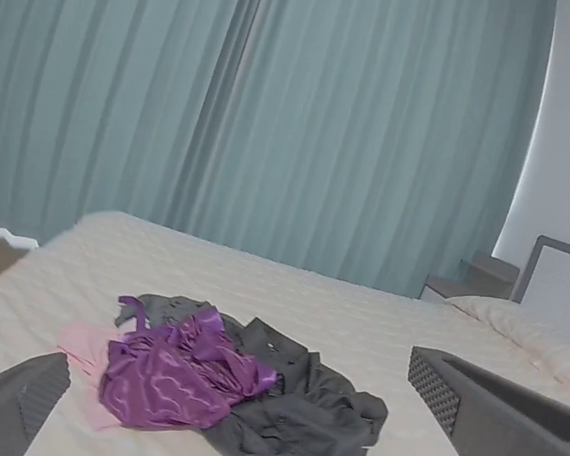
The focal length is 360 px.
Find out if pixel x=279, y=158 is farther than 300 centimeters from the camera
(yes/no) No.
